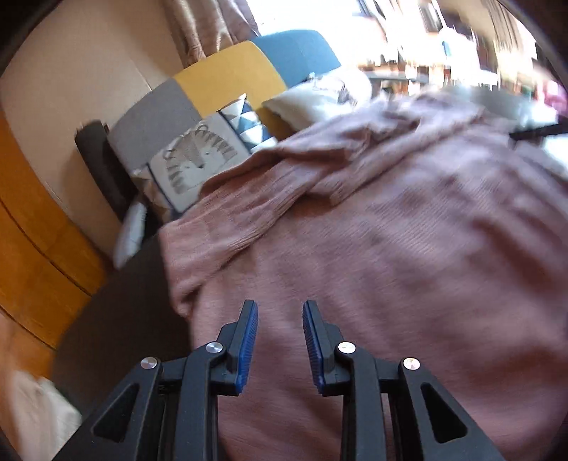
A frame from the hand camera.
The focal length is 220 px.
In this image, the depth of the spot at (324, 401) is roughly 0.08 meters.
The depth of the spot at (246, 166) exceeds that of the spot at (340, 157) by 0.06 meters.
Looking at the spot at (276, 201) and the spot at (372, 71), the one further back is the spot at (372, 71).
As far as I can tell, the spot at (191, 297) is 0.17 meters from the camera.
The spot at (132, 171) lies at roughly 0.65 meters from the camera.
Taking depth into account, the spot at (276, 201) and the spot at (324, 401) are 0.15 meters apart.
The estimated distance from the spot at (132, 171) to the spot at (191, 297) is 0.76 meters.
